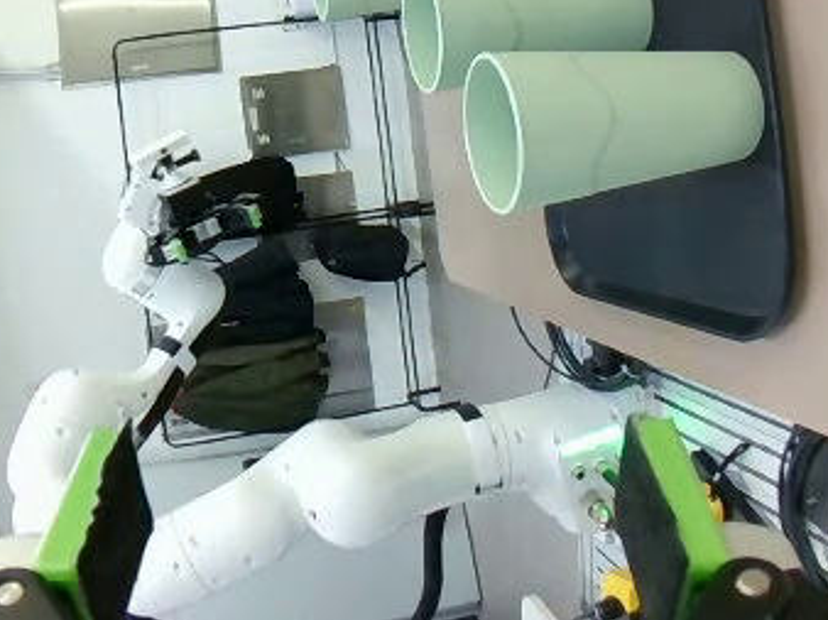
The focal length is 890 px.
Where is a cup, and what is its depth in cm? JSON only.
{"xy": [562, 126], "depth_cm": 43.5}
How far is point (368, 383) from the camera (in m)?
4.413
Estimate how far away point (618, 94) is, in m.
0.447
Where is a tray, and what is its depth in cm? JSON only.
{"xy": [692, 248], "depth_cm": 57.4}
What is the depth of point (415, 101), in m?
4.417
